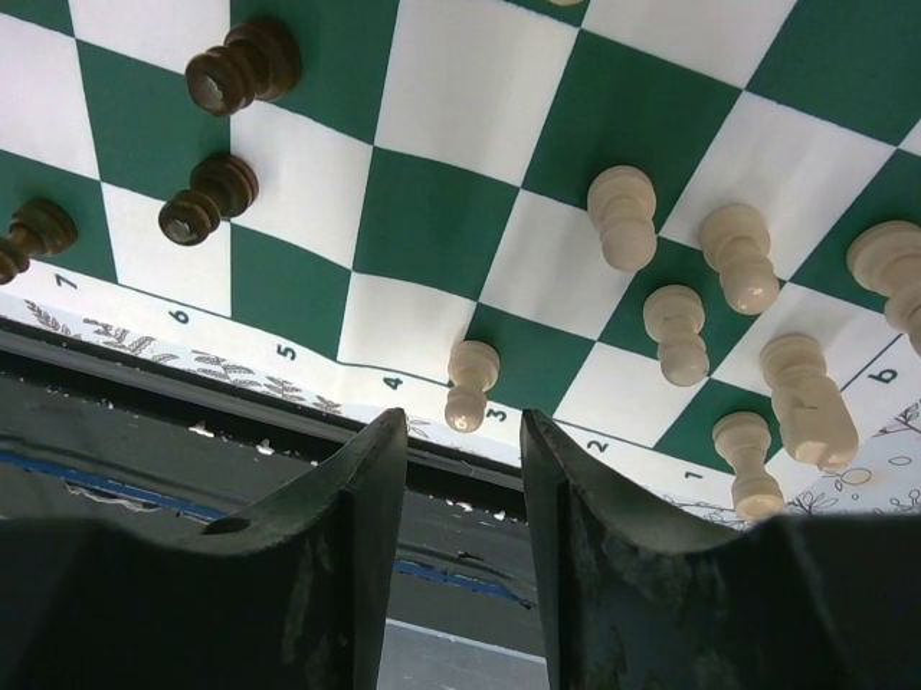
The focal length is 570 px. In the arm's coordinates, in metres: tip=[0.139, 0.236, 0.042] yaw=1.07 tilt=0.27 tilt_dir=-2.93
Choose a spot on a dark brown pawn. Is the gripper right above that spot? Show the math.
Dark brown pawn: pixel (256, 61)
Going straight down, the gripper lands at: (468, 389)
Error right in the picture ~ -0.045 m
Error up in the picture ~ 0.084 m
Picture right, in the arm's axes = (cos(yaw), sin(yaw)) = (cos(1.07), sin(1.07)) = (0.480, 0.877)
Picture up, in the arm's axes = (-sin(yaw), cos(yaw)) = (-0.877, 0.480)
Move = error right * picture right + error up * picture up = -0.045 * (0.480, 0.877) + 0.084 * (-0.877, 0.480) = (-0.095, 0.001) m
Goal = tip + move = (0.139, 0.236) + (-0.095, 0.001) = (0.044, 0.237) m
Distance to move = sqrt((-0.095)**2 + 0.001**2) = 0.095 m
Lined up (within 0.02 m)? 0.095 >= 0.02, so no
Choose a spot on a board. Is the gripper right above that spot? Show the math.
Board: pixel (439, 143)
Going straight down, the gripper lands at: (468, 389)
Error right in the picture ~ -0.010 m
Error up in the picture ~ 0.063 m
Picture right, in the arm's axes = (cos(yaw), sin(yaw)) = (cos(1.07), sin(1.07)) = (0.480, 0.877)
Picture up, in the arm's axes = (-sin(yaw), cos(yaw)) = (-0.877, 0.480)
Move = error right * picture right + error up * picture up = -0.010 * (0.480, 0.877) + 0.063 * (-0.877, 0.480) = (-0.060, 0.021) m
Goal = tip + move = (0.139, 0.236) + (-0.060, 0.021) = (0.079, 0.257) m
Distance to move = sqrt((-0.060)**2 + 0.021**2) = 0.064 m
Lined up (within 0.02 m)? 0.064 >= 0.02, so no
